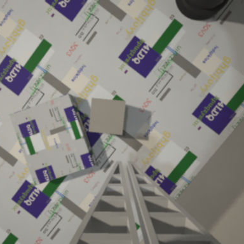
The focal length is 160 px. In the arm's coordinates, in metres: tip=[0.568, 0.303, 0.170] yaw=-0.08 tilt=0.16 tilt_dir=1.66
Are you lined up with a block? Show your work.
Block: pixel (107, 116)
Where the gripper would land: (116, 137)
Error right in the picture ≈ -0.018 m
Error up in the picture ≈ 0.042 m
Picture right, in the arm's axes = (cos(yaw), sin(yaw)) = (cos(-0.08), sin(-0.08)) = (0.997, -0.080)
Picture up, in the arm's axes = (-sin(yaw), cos(yaw)) = (0.080, 0.997)
Move = error right × picture right + error up × picture up = -0.018 × (0.997, -0.080) + 0.042 × (0.080, 0.997) = (-0.015, 0.043) m
Goal = tip + move = (0.568, 0.303) + (-0.015, 0.043) = (0.553, 0.346) m
Distance to move = √((-0.015)² + 0.043²) = 0.046 m
Lined up (within 0.02 m)? 0.046 ≥ 0.02, so no
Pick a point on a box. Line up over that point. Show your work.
Box: pixel (52, 139)
Where the gripper would land: (116, 137)
Error right in the picture ≈ -0.112 m
Error up in the picture ≈ 0.001 m
Picture right, in the arm's axes = (cos(yaw), sin(yaw)) = (cos(-0.08), sin(-0.08)) = (0.997, -0.080)
Picture up, in the arm's axes = (-sin(yaw), cos(yaw)) = (0.080, 0.997)
Move = error right × picture right + error up × picture up = -0.112 × (0.997, -0.080) + 0.001 × (0.080, 0.997) = (-0.112, 0.010) m
Goal = tip + move = (0.568, 0.303) + (-0.112, 0.010) = (0.456, 0.313) m
Distance to move = √((-0.112)² + 0.010²) = 0.112 m
Lined up to begin with (within 0.02 m)? 0.112 ≥ 0.02, so no
